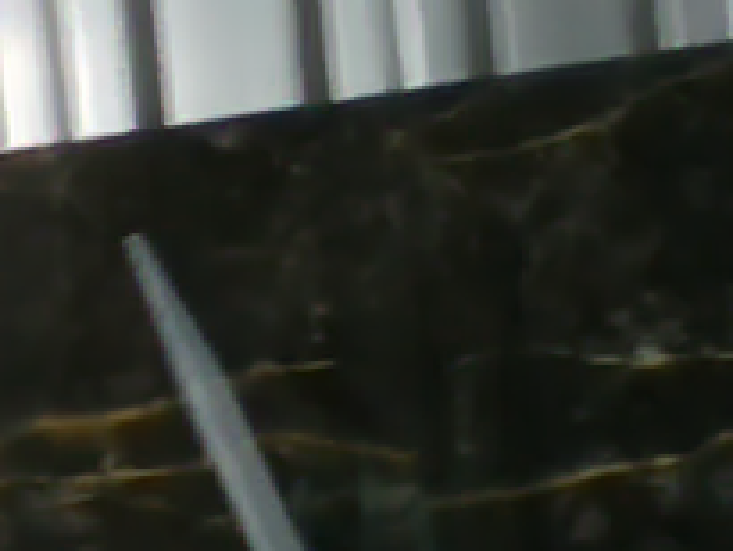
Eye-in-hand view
lens-to-point at column 405, row 302 distance (cm)	38.3
Distance (the point at column 176, row 130, the point at column 252, row 459) (cm)	8.0
viewer distance to the point at column 176, row 130 (cm)	38.2
the point at column 62, row 531 depth (cm)	38.7
lens-to-point at column 645, row 431 distance (cm)	38.3
the point at column 173, row 456 ↔ the point at column 463, row 427 distance (cm)	6.9
sensor-to-point at column 173, row 456 distance (cm)	38.6
measured depth of the point at column 463, row 427 (cm)	38.4
